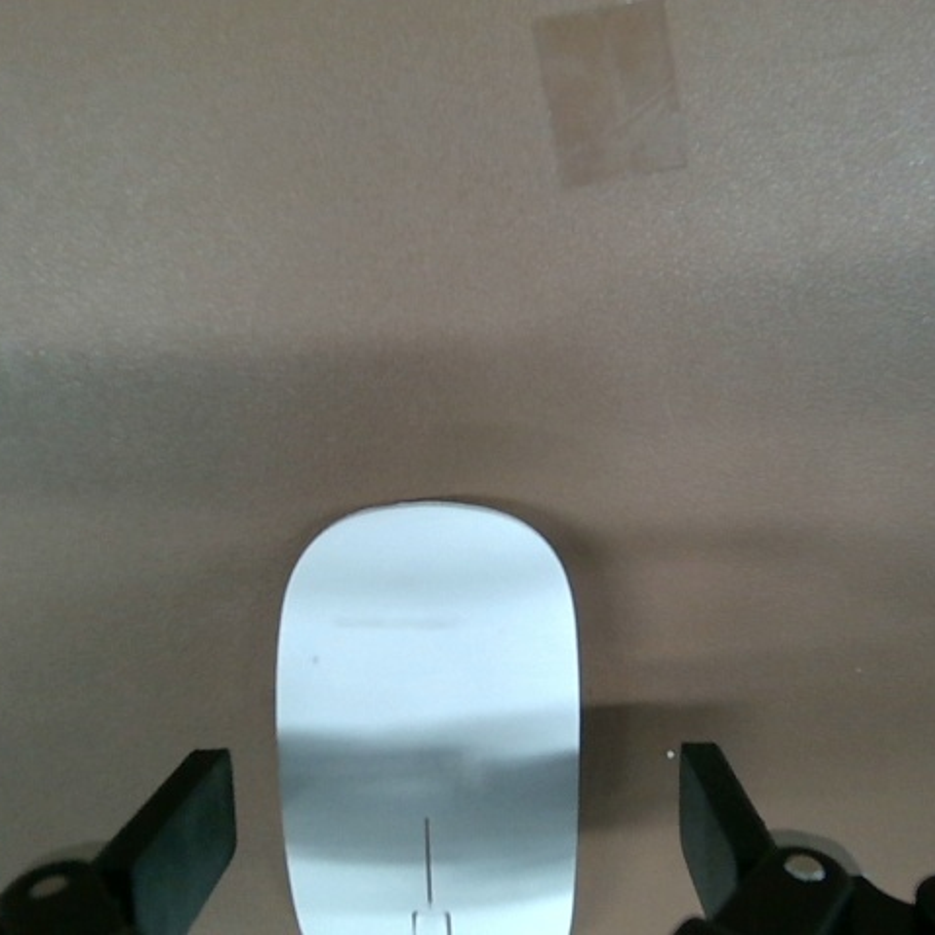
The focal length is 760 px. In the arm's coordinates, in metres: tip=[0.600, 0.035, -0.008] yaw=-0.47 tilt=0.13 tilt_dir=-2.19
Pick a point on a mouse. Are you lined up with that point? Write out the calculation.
Mouse: pixel (430, 731)
Where the gripper would land: (460, 761)
Error right in the image ≈ -0.004 m
Error up in the image ≈ 0.018 m
Image right, in the arm's axes = (cos(yaw), sin(yaw)) = (cos(-0.47), sin(-0.47)) = (0.892, -0.453)
Image up, in the arm's axes = (-sin(yaw), cos(yaw)) = (0.453, 0.892)
Move = error right * image right + error up * image up = -0.004 * (0.892, -0.453) + 0.018 * (0.453, 0.892) = (0.005, 0.018) m
New position = tip + move = (0.600, 0.035) + (0.005, 0.018) = (0.605, 0.053) m
Distance to move = sqrt(0.005^2 + 0.018^2) = 0.019 m
Lined up (within 0.02 m)? 0.019 < 0.02, so yes
